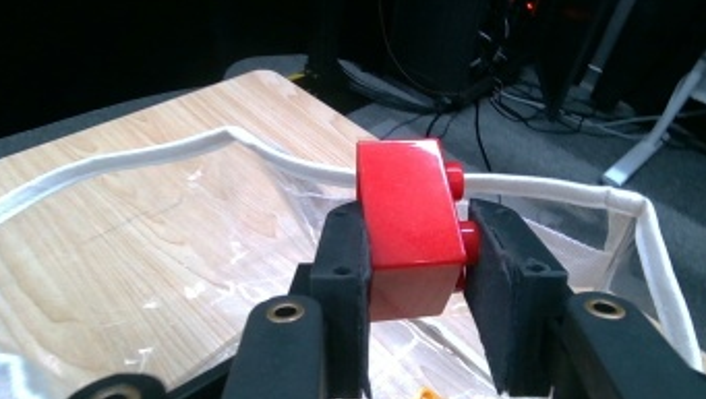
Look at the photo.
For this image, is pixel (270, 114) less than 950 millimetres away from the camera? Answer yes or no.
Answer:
Yes
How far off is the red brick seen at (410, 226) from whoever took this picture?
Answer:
Approximately 102 millimetres
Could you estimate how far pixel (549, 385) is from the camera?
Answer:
Approximately 78 millimetres
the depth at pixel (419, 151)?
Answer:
Approximately 125 millimetres
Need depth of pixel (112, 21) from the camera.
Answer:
Approximately 1280 millimetres
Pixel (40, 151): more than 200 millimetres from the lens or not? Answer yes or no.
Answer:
Yes
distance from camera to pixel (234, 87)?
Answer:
Approximately 582 millimetres
